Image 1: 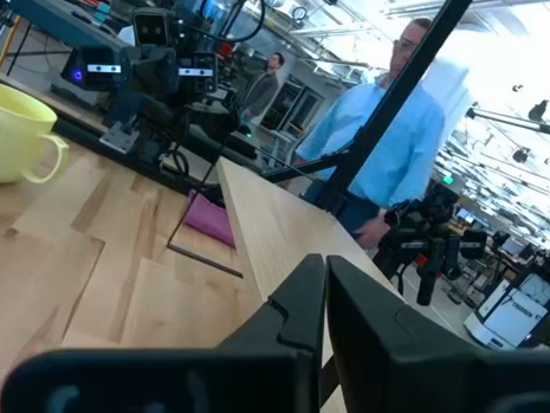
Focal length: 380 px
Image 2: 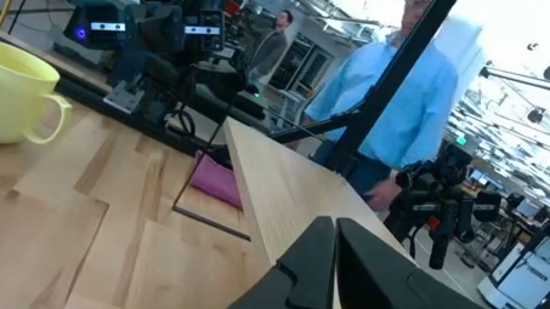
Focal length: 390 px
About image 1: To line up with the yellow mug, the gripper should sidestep left.
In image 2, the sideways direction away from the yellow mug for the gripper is right.
